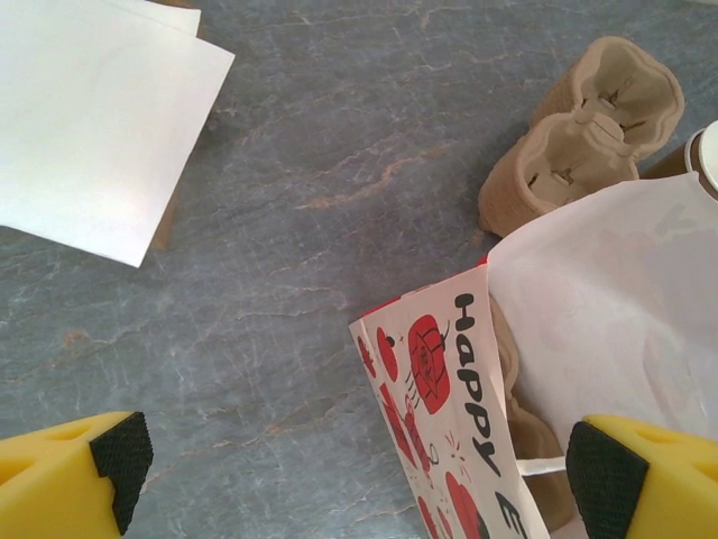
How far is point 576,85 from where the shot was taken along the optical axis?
386 millimetres

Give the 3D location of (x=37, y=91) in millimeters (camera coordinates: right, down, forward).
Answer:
(-244, -138, 337)

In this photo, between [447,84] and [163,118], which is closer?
[163,118]

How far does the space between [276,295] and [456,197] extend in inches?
8.31

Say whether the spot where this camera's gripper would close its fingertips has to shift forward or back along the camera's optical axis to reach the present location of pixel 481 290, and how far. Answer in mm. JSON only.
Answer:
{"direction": "forward", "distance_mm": 67}

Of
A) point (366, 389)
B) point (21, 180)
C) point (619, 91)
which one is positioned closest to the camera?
point (21, 180)

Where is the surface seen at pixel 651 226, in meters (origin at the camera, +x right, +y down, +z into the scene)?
(0.138, -0.021, 0.203)

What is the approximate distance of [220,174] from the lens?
0.413 meters

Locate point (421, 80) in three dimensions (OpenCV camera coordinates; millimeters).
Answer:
(74, -209, 483)

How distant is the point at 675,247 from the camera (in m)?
0.200

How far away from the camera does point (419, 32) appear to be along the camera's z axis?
498mm

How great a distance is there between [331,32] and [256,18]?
0.080 m

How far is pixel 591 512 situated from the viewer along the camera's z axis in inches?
3.39

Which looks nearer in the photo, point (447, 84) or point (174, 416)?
point (174, 416)

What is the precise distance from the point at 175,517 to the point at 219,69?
366 millimetres

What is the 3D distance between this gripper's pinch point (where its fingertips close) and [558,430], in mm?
293

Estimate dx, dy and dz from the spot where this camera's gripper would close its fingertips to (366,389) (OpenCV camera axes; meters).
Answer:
(0.010, 0.072, 0.303)

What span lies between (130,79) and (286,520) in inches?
14.99

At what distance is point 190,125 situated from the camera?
0.354 metres

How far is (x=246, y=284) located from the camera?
0.396 m

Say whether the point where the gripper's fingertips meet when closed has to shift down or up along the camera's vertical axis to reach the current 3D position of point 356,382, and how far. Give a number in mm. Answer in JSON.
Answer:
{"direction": "down", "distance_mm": 66}

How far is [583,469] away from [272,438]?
1.055 feet

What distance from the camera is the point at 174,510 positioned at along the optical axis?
1.131ft

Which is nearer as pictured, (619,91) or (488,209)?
(488,209)

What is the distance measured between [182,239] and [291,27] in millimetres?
256

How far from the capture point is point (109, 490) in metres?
0.080

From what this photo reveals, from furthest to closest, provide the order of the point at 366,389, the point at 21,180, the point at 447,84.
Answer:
the point at 447,84, the point at 366,389, the point at 21,180
